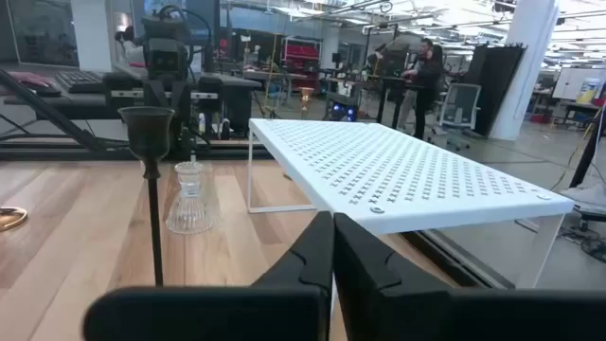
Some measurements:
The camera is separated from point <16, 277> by 31.8 centimetres.
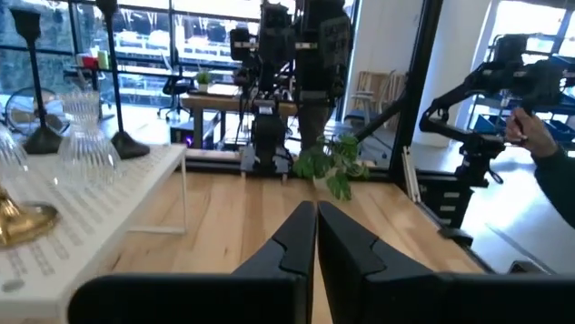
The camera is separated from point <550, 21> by 403.6 centimetres.
